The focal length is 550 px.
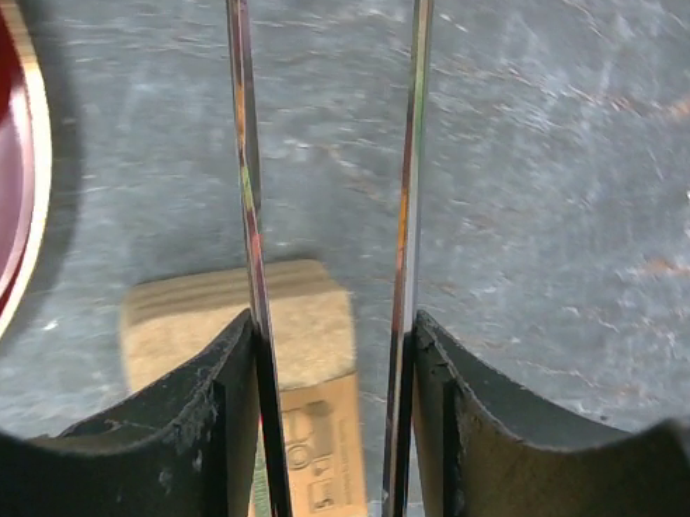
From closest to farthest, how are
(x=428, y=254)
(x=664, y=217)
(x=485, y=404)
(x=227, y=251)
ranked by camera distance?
(x=485, y=404)
(x=227, y=251)
(x=428, y=254)
(x=664, y=217)

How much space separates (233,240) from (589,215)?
0.701 feet

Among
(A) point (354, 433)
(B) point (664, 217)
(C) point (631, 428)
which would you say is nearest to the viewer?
(A) point (354, 433)

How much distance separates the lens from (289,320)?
0.240 m

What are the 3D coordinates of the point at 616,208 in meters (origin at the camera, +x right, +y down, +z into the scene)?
(0.168, -0.031, 0.338)

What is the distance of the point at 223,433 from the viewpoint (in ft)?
0.263

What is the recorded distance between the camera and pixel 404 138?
0.944ft

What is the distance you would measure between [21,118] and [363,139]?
0.157 m

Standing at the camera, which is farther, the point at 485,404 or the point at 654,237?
the point at 654,237

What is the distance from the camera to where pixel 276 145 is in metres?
0.274

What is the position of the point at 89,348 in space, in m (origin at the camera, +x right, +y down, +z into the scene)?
(-0.125, 0.044, 0.267)

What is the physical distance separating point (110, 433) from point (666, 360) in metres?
0.396

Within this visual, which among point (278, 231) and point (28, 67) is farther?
point (278, 231)

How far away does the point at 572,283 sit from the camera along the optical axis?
1.116 ft

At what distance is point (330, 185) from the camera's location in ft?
0.937

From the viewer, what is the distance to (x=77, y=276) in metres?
0.259

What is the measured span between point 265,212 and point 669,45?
261 mm

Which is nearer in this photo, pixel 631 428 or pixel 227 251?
pixel 227 251

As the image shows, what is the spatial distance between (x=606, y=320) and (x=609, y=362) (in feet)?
0.098

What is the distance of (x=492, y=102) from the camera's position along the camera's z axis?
0.991 ft

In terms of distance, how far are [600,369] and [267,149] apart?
0.844 feet

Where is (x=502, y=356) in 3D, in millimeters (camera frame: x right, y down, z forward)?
(96, 60, 336)

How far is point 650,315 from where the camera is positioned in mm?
362
